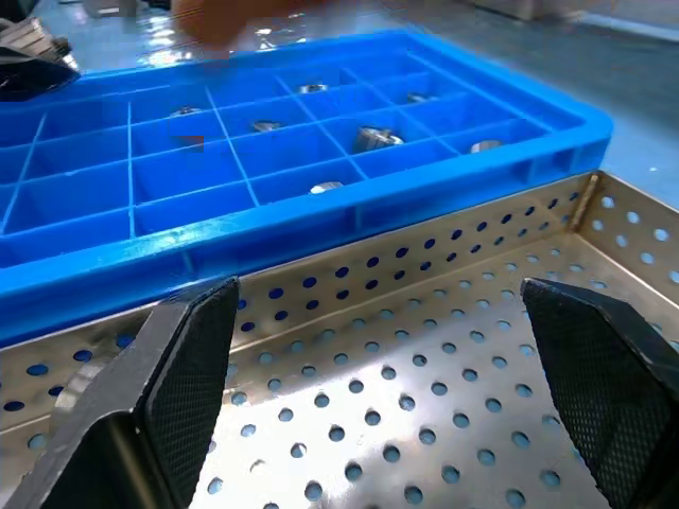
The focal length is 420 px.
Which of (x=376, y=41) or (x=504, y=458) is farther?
(x=376, y=41)

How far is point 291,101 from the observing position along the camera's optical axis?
29.9 cm

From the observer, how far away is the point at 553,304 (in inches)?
3.49

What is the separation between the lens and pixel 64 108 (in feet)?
0.949

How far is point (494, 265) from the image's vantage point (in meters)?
0.225

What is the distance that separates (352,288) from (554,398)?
0.117 m

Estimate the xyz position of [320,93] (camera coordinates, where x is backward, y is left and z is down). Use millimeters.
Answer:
(-308, 9, -119)

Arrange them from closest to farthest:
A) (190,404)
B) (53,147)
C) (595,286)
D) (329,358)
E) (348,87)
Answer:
(190,404)
(329,358)
(595,286)
(53,147)
(348,87)

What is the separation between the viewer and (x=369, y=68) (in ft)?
1.180

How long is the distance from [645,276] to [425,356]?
12.4cm

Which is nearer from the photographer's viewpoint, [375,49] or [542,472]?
[542,472]

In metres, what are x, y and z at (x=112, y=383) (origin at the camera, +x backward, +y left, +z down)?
(-0.060, 0.032, 0.019)

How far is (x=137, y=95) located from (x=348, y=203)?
0.223 meters

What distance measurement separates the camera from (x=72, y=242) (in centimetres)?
19.4

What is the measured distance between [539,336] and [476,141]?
190mm

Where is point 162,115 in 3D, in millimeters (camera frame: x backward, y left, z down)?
(-316, 130, -106)

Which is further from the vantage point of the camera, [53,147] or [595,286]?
[53,147]

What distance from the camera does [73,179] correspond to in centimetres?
22.3

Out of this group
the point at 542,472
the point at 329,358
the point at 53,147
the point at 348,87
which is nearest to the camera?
the point at 542,472

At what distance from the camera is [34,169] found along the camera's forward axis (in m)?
0.245

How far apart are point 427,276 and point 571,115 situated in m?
0.118

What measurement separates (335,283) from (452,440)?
7.8 centimetres

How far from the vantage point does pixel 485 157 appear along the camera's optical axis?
0.634 feet
